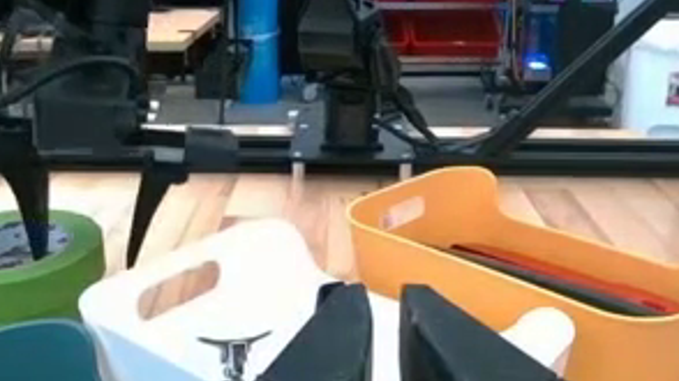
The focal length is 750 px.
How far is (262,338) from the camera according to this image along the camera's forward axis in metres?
0.385

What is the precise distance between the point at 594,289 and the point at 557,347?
0.158 meters

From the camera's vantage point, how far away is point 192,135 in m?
0.464

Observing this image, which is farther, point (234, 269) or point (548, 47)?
point (548, 47)

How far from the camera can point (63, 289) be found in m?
0.454

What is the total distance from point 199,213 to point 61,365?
0.344 metres

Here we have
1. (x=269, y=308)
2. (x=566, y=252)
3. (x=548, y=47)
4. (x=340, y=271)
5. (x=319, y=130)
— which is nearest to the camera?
(x=269, y=308)

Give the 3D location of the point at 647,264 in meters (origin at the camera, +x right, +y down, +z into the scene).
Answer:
(0.186, 0.045, 0.455)

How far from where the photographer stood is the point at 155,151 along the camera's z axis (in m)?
0.469

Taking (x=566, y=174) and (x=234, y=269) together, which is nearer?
(x=234, y=269)

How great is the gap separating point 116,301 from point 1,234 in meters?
0.169

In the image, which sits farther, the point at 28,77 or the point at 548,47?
the point at 548,47

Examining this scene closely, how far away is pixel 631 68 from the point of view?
3.693 m

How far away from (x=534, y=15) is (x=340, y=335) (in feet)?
13.863

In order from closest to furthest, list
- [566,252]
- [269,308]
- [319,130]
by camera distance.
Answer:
1. [269,308]
2. [566,252]
3. [319,130]

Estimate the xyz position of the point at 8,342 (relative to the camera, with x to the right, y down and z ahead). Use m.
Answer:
(-0.141, 0.065, 0.312)

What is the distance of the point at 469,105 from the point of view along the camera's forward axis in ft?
13.391

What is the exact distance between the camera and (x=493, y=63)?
164.94 inches

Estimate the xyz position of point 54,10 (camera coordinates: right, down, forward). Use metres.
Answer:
(-0.161, -0.101, 0.416)

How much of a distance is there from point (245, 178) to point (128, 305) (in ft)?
1.270

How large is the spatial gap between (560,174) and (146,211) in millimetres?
452

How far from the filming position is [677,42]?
3.518 m

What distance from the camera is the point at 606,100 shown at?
4120mm
